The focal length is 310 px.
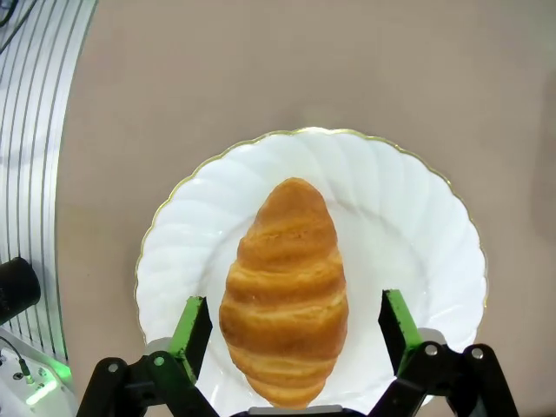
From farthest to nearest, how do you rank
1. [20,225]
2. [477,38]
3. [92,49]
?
[20,225], [92,49], [477,38]

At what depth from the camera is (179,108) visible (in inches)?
6.79

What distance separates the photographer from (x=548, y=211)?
0.538 feet

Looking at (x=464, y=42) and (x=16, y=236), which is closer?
(x=464, y=42)

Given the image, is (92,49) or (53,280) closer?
(92,49)

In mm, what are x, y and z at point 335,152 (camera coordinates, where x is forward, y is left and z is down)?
(159, -30, -33)

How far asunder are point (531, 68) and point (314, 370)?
239 millimetres

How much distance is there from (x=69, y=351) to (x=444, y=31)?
0.38 metres

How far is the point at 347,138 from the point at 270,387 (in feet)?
0.46

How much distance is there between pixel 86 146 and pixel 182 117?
75 mm

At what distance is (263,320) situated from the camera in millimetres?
143

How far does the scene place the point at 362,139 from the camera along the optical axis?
15.5cm

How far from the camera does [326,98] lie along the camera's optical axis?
165 mm

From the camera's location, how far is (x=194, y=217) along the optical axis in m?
0.17

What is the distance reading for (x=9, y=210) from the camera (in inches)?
14.13

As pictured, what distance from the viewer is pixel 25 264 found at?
0.37m

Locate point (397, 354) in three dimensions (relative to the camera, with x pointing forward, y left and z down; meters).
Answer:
(0.103, -0.044, 0.052)

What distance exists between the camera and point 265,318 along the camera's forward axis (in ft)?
0.47

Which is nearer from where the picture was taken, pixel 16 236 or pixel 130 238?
pixel 130 238

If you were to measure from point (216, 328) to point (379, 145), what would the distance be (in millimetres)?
149

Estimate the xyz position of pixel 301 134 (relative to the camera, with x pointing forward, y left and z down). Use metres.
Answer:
(0.157, -0.012, -0.041)

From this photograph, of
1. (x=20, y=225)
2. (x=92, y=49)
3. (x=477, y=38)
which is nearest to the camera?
(x=477, y=38)

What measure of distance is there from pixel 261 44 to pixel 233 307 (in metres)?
0.14
